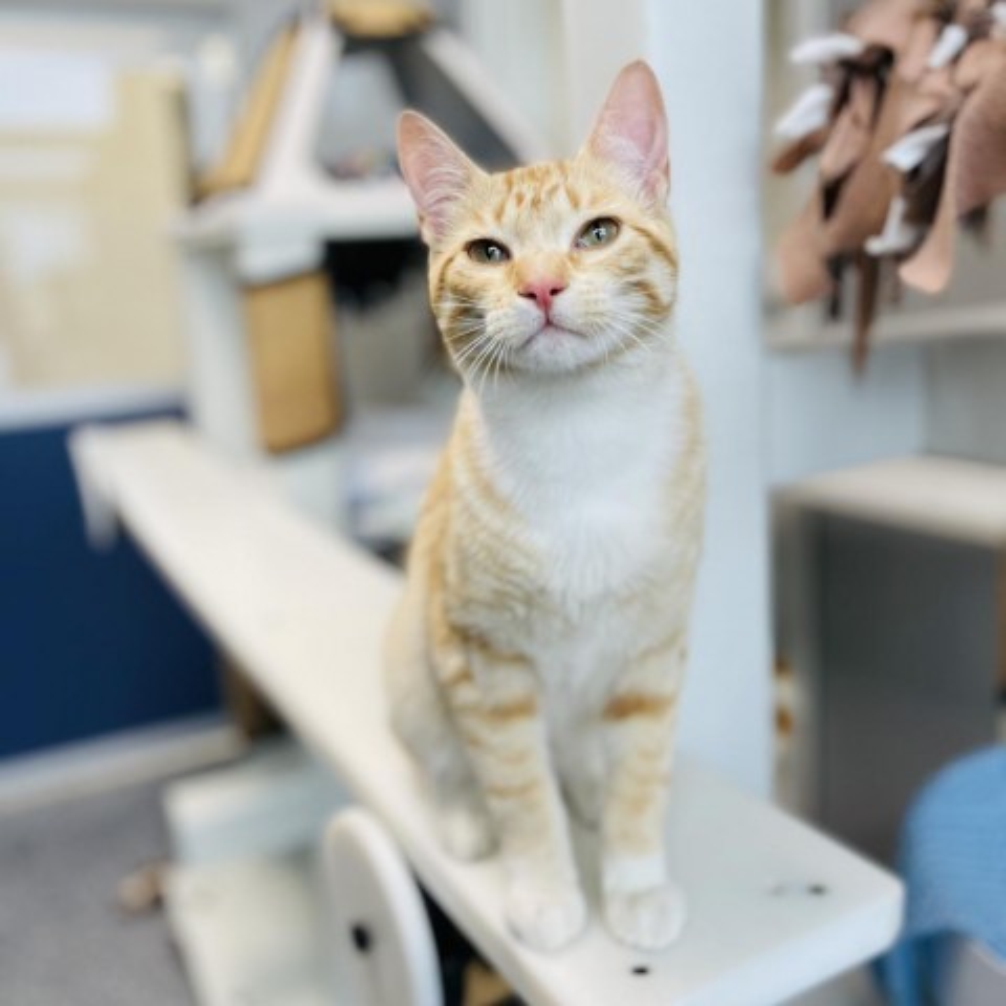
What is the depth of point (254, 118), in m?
1.52
